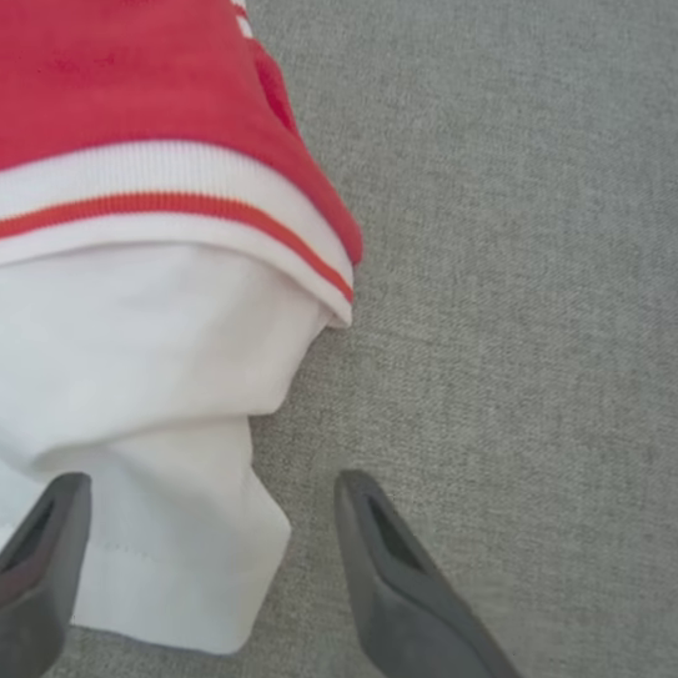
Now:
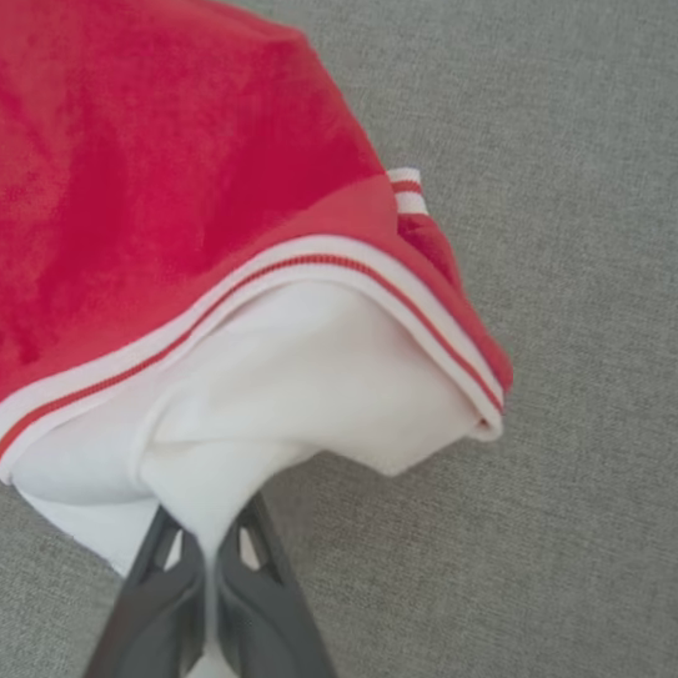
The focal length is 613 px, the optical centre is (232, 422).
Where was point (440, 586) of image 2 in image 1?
[317, 437]
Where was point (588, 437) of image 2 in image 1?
[461, 261]
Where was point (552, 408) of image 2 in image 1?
[419, 234]
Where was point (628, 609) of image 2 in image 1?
[534, 439]
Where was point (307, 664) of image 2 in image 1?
on the gripper
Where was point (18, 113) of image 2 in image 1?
out of view
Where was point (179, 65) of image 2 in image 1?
out of view
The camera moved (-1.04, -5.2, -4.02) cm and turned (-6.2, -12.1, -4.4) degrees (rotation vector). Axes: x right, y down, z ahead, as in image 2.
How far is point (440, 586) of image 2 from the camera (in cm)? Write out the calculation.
In image 1: (317, 437)
Lens distortion: small
With the camera's turn undone = (317, 437) rotated by (6.2, 12.1, 4.4) degrees = (457, 381)
Disparity in y = 381 - 586 = -205 px
Pixels from centre = 381 - 422 = -41 px
Depth = (focal length * move down - pixels from centre * move ahead) / disparity = (613 * (-5.2) - (-41) * (-4.02)) / (-205) = (-3187.6 - 164.82) / (-205) = -3352.42 / (-205) = 16.4 cm
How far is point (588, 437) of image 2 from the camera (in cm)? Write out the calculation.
In image 1: (461, 261)
Lens distortion: small
With the camera's turn undone = (461, 261) rotated by (6.2, 12.1, 4.4) degrees = (653, 191)
Disparity in y = 191 - 437 = -246 px
Pixels from centre = 191 - 422 = -231 px
Depth = (focal length * move down - pixels from centre * move ahead) / disparity = (613 * (-5.2) - (-231) * (-4.02)) / (-246) = (-3187.6 - 928.62) / (-246) = -4116.22 / (-246) = 16.7 cm
